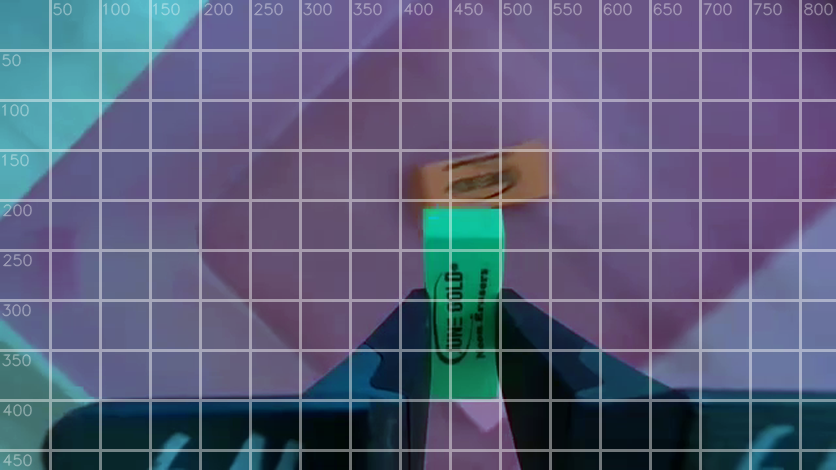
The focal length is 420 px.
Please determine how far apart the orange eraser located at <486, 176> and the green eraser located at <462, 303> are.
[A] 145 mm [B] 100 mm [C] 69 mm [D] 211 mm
C
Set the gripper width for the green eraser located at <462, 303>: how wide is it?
15 mm
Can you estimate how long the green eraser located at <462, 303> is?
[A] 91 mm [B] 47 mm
B
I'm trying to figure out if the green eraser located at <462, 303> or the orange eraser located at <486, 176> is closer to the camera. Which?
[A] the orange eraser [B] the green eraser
B
